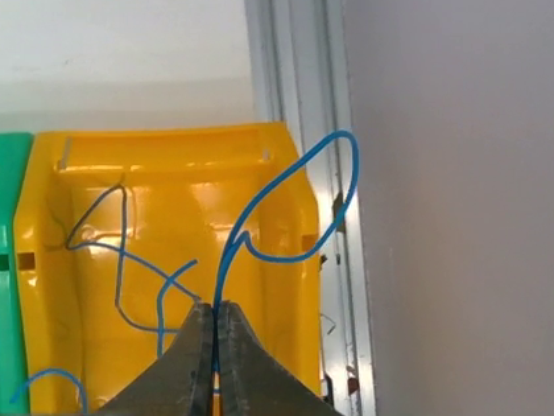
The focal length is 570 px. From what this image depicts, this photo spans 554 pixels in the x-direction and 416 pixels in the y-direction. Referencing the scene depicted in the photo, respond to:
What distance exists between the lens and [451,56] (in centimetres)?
24.3

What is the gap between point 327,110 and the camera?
319 mm

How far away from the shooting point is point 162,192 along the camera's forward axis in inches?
11.47

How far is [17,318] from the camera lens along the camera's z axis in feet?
0.69

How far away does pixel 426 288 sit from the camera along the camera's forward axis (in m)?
0.29

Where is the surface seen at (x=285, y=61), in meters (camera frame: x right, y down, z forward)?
(0.003, -0.078, 0.312)

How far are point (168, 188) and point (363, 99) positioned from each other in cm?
12.2

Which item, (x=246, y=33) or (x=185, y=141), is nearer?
(x=185, y=141)

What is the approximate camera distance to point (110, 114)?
29.3cm

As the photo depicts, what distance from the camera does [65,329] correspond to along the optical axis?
24.2 centimetres

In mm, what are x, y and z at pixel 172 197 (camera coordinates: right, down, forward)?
(-55, -5, 293)

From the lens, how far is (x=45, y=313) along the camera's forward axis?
0.21 meters

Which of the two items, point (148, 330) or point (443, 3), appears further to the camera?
point (148, 330)

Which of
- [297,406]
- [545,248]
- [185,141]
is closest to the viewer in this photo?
[297,406]

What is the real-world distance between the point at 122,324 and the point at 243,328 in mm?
185

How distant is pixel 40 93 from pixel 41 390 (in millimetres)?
153

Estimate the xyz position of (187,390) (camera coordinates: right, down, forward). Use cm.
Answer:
(-1.4, 2.9, 8.7)

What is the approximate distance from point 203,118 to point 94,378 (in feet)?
0.49

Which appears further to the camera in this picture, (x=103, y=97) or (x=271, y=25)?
(x=271, y=25)

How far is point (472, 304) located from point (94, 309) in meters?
0.18

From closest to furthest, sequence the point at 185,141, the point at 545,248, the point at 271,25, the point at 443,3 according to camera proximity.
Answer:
the point at 545,248
the point at 443,3
the point at 185,141
the point at 271,25

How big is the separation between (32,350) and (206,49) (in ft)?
0.58

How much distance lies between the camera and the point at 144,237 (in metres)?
0.29
